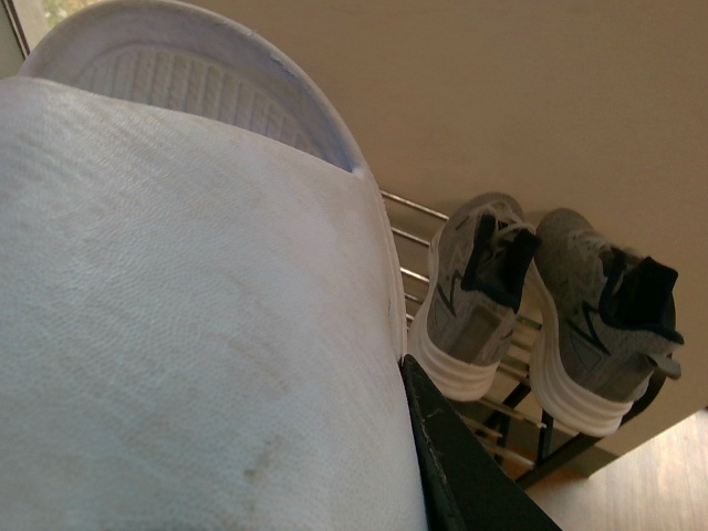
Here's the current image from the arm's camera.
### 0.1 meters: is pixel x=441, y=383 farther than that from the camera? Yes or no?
Yes.

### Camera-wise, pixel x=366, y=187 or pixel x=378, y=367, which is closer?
Pixel x=378, y=367.

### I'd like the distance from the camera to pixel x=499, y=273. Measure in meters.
Roughly 0.367 meters.

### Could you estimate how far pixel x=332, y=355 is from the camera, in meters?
Roughly 0.066 meters.

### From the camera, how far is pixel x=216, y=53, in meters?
Roughly 0.105 meters.

